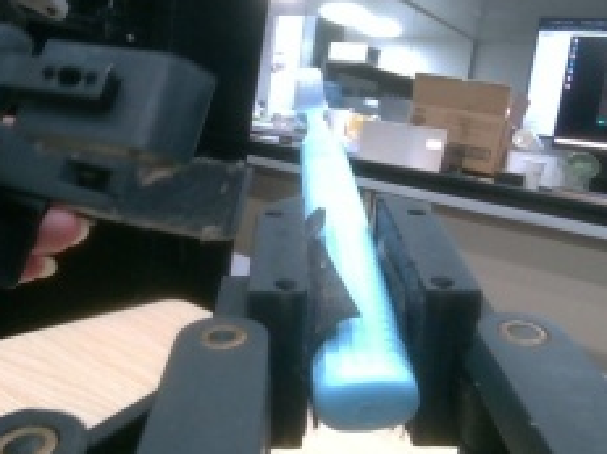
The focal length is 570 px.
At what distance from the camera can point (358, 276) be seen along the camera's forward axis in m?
0.09

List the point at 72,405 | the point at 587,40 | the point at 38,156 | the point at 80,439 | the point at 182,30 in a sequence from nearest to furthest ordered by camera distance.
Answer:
the point at 80,439
the point at 38,156
the point at 72,405
the point at 182,30
the point at 587,40

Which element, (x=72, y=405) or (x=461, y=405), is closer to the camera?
(x=461, y=405)

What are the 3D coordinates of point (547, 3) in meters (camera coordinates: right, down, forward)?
(1.448, -1.330, 3.373)

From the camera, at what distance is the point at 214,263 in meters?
1.56

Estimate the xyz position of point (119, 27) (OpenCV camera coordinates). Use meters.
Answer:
(-0.453, -0.491, 1.371)

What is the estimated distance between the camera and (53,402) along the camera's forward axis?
0.45m

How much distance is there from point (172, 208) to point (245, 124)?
1329 millimetres

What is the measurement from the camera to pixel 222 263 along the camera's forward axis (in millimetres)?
1545

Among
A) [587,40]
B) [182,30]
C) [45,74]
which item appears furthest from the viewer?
[587,40]

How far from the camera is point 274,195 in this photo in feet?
6.43

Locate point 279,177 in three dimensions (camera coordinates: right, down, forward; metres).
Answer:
(-0.083, -0.171, 1.941)

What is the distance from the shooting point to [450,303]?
7.4 cm

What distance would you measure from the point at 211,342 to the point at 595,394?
0.04 metres

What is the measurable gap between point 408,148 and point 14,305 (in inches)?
45.95

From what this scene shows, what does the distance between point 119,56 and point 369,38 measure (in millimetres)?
4101

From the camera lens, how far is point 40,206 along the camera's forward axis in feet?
0.63

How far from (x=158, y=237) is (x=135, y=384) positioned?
3.917ft

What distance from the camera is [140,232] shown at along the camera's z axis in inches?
63.91

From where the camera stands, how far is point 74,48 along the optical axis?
12.9cm

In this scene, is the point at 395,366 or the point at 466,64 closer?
the point at 395,366

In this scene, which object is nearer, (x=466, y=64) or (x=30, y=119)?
(x=30, y=119)

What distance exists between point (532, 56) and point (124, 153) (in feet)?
12.38
